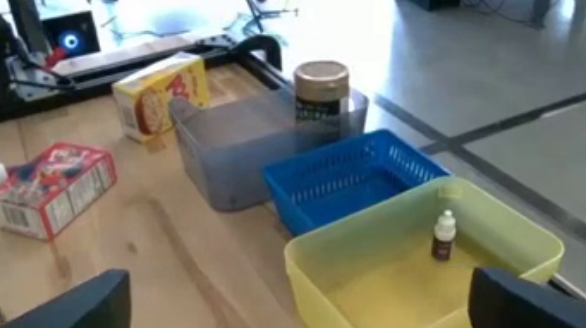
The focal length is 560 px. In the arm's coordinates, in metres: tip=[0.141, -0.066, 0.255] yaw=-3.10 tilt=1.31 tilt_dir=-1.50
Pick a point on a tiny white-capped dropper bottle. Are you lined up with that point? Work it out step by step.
Tiny white-capped dropper bottle: pixel (445, 236)
Going straight down, the gripper lands: below the picture
Gap right in the picture ≈ 0.126 m
Gap up in the picture ≈ 0.301 m
Picture right, in the arm's axes = (cos(yaw), sin(yaw)) = (cos(-3.10), sin(-3.10)) = (-0.999, -0.042)
Picture up, in the arm's axes = (-sin(yaw), cos(yaw)) = (0.042, -0.999)
Move = gap right * picture right + gap up * picture up = 0.126 * (-0.999, -0.042) + 0.301 * (0.042, -0.999) = (-0.113, -0.306) m
Target = tip + move = (0.141, -0.066) + (-0.113, -0.306) = (0.028, -0.372) m
Length of the move = sqrt((-0.113)^2 + (-0.306)^2) = 0.326 m
Lined up (within 0.02 m)? 0.326 >= 0.02, so no
